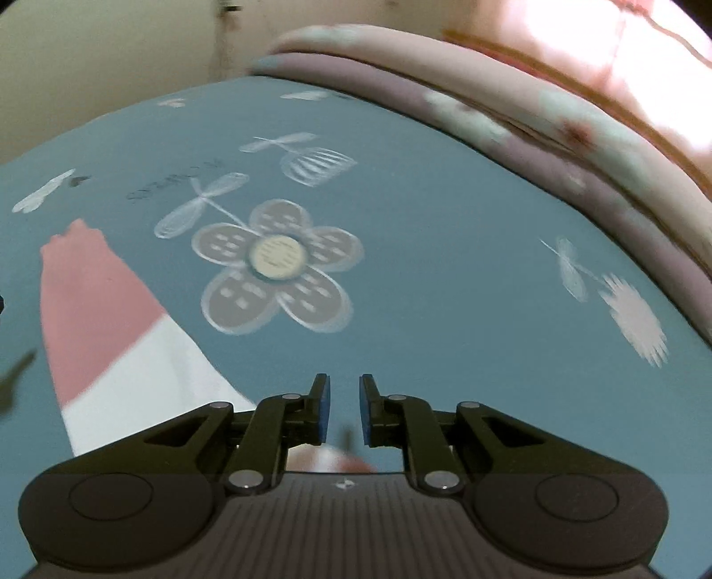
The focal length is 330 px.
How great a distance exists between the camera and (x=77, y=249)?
0.268 meters

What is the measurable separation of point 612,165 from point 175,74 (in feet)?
4.843

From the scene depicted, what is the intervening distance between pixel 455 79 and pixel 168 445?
2.381 ft

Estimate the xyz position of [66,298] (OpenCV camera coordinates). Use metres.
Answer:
(-0.263, -0.008, 0.231)

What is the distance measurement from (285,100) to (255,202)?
421 mm

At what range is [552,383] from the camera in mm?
251

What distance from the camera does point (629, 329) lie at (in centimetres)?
31.1

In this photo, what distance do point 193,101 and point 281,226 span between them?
0.553m

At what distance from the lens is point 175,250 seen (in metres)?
0.291

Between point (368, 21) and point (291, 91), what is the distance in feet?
4.623

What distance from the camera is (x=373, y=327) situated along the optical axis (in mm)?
267

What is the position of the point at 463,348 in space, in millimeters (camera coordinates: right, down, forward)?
(99, 35, 264)

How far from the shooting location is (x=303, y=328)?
257mm

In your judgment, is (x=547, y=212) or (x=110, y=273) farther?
(x=547, y=212)

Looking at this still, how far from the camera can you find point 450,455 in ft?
0.209

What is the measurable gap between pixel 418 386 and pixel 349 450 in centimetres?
7.2

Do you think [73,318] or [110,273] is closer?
[73,318]

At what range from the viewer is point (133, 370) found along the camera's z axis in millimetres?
205

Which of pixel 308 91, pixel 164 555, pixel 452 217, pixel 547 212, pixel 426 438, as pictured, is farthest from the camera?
pixel 308 91

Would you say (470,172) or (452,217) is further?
(470,172)

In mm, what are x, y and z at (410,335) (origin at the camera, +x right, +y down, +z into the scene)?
(53, 24, 266)

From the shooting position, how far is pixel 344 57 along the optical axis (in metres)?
0.669

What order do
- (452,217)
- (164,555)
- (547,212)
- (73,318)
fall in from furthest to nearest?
(547,212) > (452,217) > (73,318) > (164,555)
